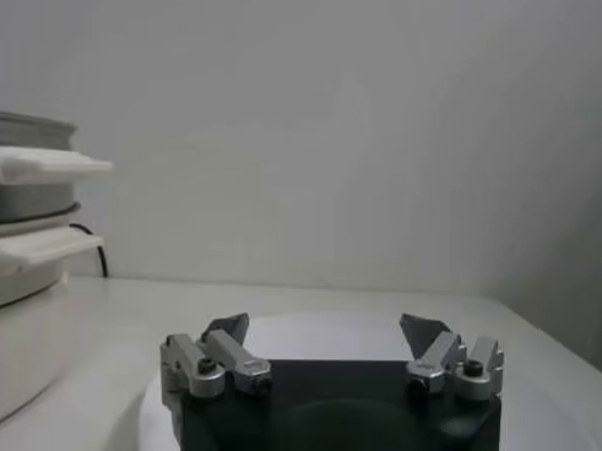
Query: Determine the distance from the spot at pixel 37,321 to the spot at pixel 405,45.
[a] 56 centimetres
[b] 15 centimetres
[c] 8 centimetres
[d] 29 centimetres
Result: [a]
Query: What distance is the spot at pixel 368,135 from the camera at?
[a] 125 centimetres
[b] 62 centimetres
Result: [b]
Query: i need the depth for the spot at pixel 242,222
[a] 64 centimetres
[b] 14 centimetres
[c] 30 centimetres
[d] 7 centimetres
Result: [a]
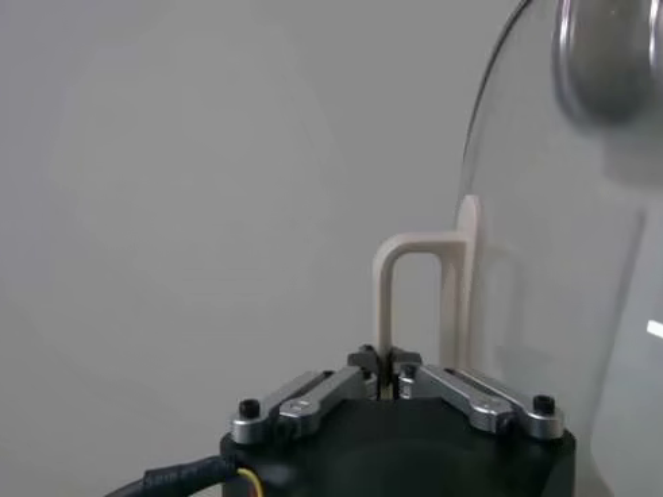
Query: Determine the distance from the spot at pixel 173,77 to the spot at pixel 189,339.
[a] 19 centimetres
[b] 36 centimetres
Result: [b]
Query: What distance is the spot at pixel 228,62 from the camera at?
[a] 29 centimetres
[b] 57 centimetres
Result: [b]
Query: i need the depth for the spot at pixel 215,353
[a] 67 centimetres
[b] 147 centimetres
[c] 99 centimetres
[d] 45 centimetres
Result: [a]
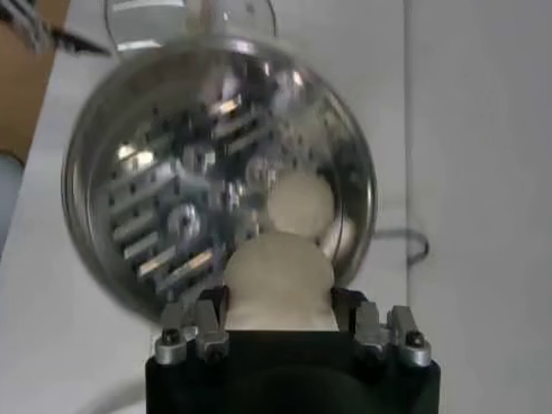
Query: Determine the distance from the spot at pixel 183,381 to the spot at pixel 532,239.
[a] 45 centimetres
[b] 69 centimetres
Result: [a]
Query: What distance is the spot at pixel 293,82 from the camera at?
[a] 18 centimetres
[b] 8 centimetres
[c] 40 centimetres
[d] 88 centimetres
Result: [c]
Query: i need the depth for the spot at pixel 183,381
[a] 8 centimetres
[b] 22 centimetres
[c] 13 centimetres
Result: [c]
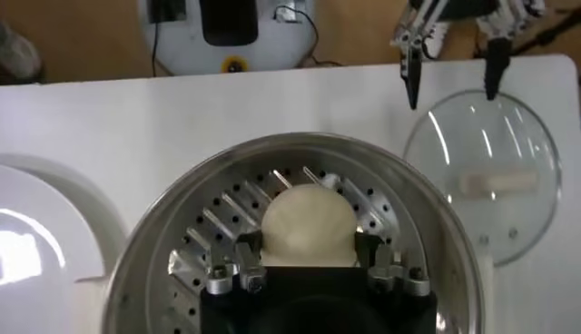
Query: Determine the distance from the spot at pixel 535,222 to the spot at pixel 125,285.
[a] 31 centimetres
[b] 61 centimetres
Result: [b]
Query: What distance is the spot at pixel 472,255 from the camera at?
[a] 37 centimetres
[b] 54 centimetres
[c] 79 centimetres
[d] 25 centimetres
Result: [d]
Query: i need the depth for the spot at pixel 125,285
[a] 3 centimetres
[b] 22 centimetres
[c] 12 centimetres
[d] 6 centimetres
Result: [b]
